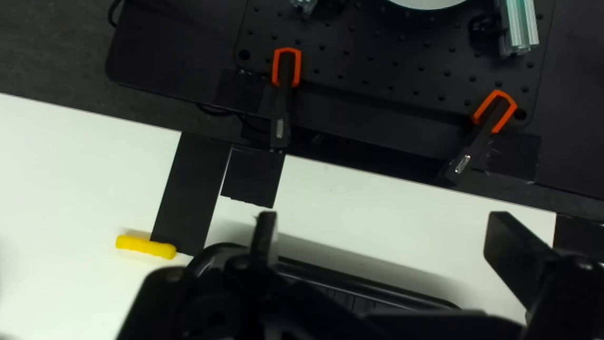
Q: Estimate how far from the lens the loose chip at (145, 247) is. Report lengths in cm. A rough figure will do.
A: It's 36 cm away.
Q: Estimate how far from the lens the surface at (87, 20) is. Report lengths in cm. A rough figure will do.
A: It's 135 cm away.
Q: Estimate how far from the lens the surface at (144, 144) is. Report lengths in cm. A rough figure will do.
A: It's 38 cm away.
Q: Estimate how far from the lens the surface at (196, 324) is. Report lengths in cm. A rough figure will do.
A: It's 11 cm away.
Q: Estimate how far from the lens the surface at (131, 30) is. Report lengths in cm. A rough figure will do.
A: It's 43 cm away.
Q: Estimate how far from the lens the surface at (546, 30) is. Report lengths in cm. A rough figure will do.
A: It's 38 cm away.
